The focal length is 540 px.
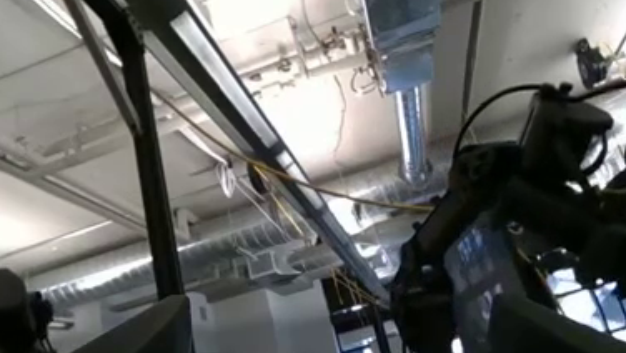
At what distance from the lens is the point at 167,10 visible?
5.415 feet

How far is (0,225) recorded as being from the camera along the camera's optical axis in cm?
409.6

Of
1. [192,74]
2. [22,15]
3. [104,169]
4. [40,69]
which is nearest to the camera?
[192,74]

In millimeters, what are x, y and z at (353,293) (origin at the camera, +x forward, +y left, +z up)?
(5734, -434, -1263)

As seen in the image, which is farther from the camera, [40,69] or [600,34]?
[600,34]

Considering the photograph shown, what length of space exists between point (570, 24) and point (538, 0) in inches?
17.88

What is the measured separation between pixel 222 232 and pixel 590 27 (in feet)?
10.945

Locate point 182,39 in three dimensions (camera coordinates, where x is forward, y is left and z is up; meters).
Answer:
(1.769, 0.423, 0.439)

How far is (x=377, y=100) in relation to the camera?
3906mm

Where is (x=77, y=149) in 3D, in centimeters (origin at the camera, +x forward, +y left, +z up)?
(333.8, 146.9, 16.8)

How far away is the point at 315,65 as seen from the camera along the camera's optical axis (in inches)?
124.95

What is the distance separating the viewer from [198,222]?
5.091 metres

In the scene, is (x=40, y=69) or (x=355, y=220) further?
(x=355, y=220)

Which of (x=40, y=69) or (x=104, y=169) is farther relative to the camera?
(x=104, y=169)

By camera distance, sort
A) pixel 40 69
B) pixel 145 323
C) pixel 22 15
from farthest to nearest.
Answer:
pixel 40 69 > pixel 22 15 > pixel 145 323

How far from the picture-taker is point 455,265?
1.469m

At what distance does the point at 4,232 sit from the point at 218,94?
3.069m

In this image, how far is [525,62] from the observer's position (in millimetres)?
4025

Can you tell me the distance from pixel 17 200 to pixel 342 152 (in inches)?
98.13

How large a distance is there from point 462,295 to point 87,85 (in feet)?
7.959

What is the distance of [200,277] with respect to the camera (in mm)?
5541

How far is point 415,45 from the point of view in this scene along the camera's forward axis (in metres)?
2.824

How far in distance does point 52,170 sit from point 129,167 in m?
0.584
